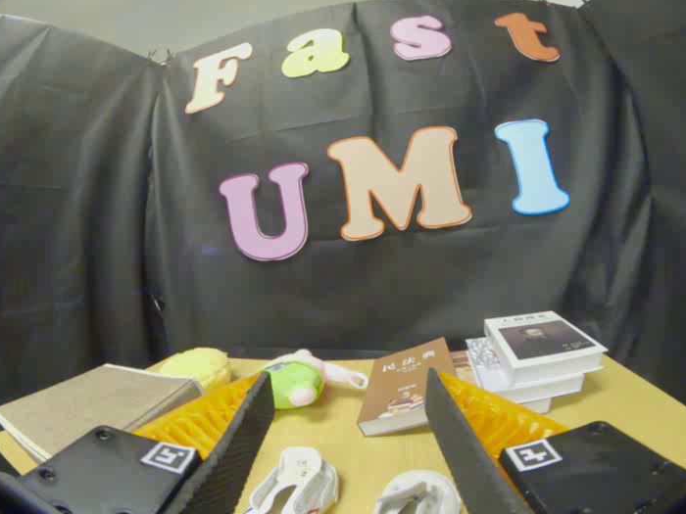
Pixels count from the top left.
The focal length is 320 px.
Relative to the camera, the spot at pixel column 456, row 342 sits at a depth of 86.2 centimeters.
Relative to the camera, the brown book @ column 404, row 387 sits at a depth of 49.6 centimeters.
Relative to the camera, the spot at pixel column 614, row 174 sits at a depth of 69.3 centimeters.
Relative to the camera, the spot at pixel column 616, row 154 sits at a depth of 67.7 centimeters.
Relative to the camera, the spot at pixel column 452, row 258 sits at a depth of 86.7 centimeters.
